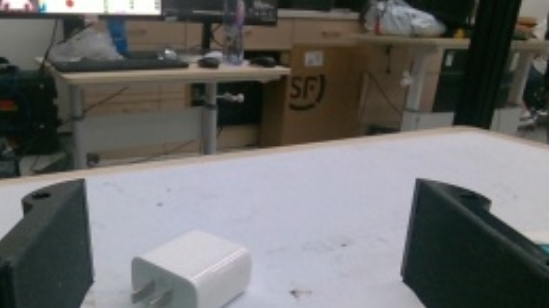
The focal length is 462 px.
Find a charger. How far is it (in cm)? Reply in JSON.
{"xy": [191, 274], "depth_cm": 22.8}
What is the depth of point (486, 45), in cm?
133.8
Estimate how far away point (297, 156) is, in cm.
52.1
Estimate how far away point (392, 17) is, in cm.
225.1
